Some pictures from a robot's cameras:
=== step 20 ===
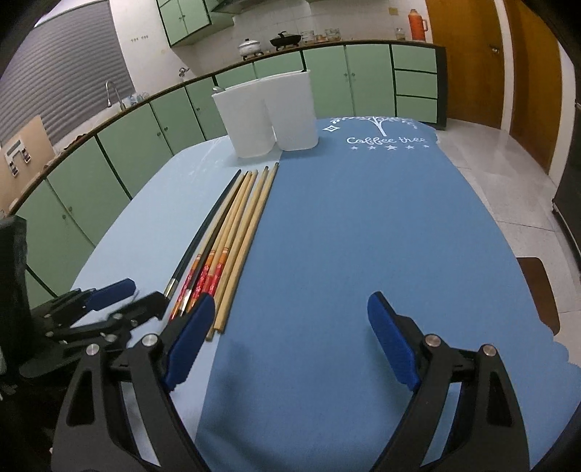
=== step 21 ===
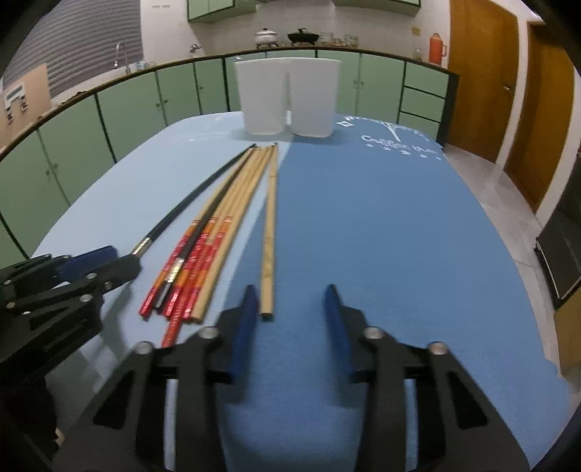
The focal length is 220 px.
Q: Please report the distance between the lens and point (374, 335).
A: 7.9 cm
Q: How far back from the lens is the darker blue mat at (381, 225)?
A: 16.9 cm
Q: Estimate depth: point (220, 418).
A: 7.6 cm
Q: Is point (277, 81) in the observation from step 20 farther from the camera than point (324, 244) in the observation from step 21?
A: Yes
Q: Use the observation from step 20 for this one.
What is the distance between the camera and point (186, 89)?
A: 146.8 cm
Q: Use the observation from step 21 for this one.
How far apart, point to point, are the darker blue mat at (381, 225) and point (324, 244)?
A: 5.3 cm
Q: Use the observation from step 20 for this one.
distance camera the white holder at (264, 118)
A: 30.3 cm
